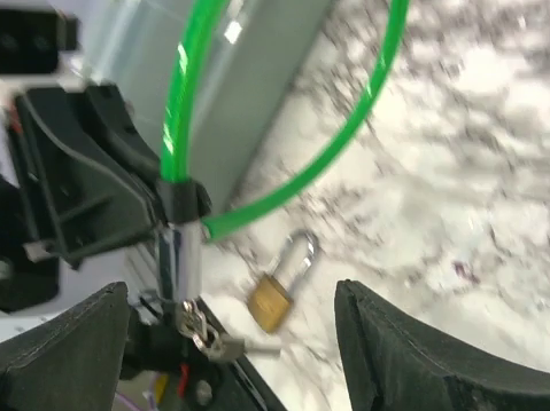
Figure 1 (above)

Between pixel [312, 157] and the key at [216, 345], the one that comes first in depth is the key at [216, 345].
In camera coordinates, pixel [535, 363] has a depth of 29 centimeters.
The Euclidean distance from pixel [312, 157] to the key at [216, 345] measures 32 centimeters.
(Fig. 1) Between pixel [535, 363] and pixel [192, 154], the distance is 39 centimeters.
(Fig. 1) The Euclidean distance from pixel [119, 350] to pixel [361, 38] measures 45 centimeters.
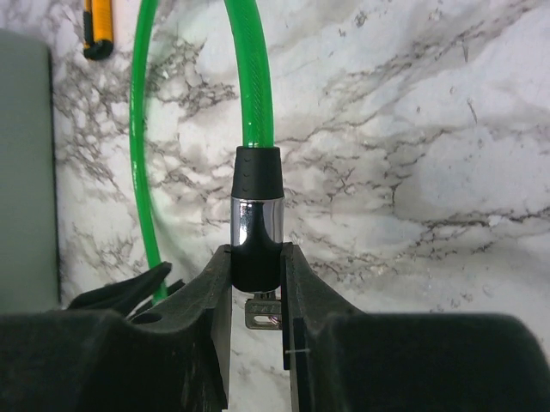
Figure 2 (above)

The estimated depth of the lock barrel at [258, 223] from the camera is 12 centimeters.
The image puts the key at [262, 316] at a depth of 15 centimeters.
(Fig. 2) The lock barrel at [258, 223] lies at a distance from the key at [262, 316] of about 5 centimeters.
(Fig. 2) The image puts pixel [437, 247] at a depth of 19 centimeters.
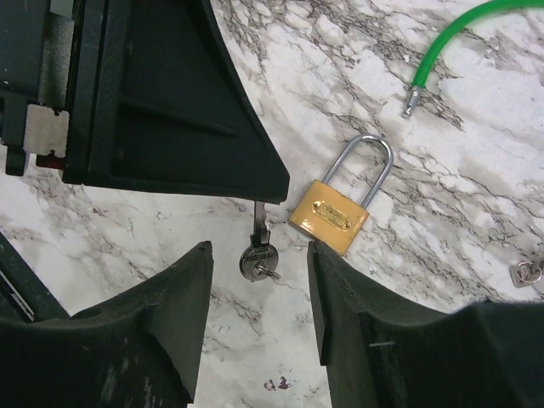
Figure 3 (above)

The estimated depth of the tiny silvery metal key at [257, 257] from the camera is 15 centimeters.
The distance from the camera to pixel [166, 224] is 30 centimeters.
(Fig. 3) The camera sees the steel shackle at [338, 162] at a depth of 31 centimeters.
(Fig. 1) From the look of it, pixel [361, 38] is 50 centimeters from the camera.
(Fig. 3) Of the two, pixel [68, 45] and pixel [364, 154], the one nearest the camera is pixel [68, 45].
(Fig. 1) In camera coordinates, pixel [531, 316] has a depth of 30 centimeters.
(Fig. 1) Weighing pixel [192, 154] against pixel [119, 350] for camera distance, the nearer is pixel [119, 350].
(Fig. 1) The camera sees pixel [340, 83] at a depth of 51 centimeters.
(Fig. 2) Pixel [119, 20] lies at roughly 33 centimeters from the camera.
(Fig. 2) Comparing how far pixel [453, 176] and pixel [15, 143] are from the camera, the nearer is pixel [453, 176].
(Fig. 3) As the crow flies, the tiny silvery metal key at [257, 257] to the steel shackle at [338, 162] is 18 centimeters.
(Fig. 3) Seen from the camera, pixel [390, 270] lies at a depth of 29 centimeters.
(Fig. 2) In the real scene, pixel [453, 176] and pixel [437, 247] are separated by 4 centimeters, point to point.
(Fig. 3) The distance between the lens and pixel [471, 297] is 29 centimeters.
